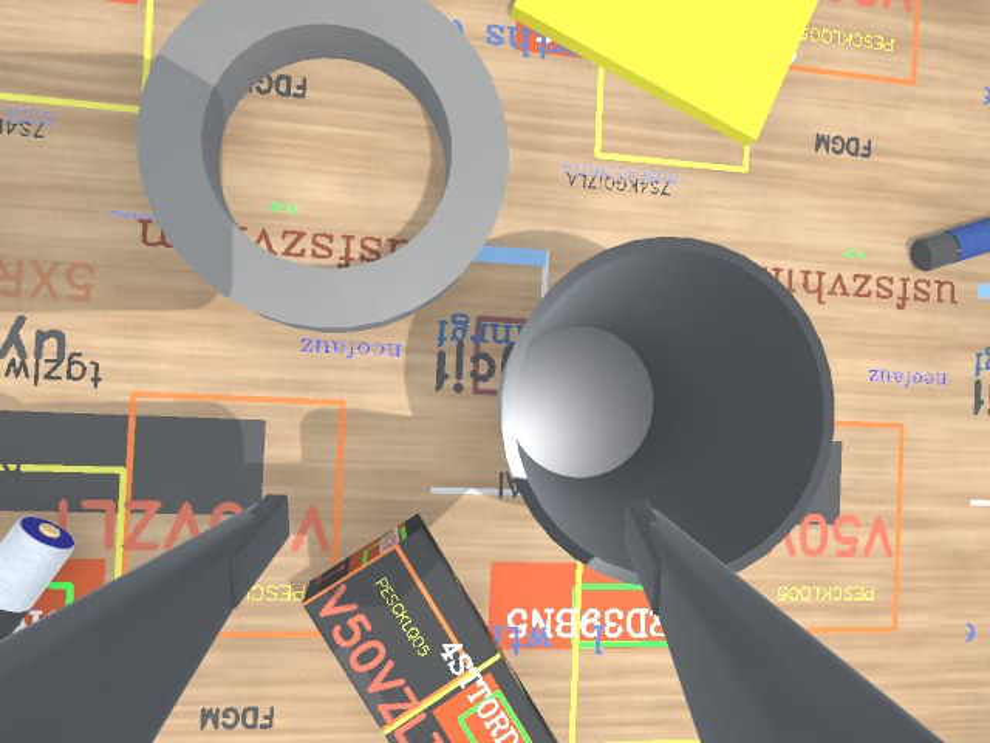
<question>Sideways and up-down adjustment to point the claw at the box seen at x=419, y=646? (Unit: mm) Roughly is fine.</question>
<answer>left by 15; down by 62</answer>
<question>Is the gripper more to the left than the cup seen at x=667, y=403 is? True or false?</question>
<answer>true</answer>
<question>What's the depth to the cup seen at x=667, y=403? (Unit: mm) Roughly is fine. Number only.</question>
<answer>249</answer>
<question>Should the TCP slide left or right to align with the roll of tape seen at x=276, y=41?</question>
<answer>left</answer>
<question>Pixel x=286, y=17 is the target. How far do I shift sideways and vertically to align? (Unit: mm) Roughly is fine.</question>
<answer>left by 56; up by 129</answer>
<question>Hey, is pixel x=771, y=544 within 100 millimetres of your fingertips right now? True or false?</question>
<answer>true</answer>
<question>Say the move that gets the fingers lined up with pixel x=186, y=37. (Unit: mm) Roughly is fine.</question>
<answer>left by 85; up by 122</answer>
